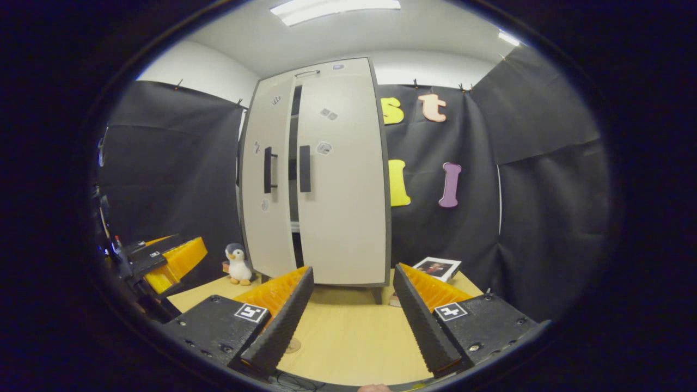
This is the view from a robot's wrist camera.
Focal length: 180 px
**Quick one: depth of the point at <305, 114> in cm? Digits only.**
49.6

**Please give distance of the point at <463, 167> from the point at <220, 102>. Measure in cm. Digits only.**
178.6

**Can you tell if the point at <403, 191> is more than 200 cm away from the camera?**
no

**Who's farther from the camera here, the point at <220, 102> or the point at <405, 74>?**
point at <405, 74>

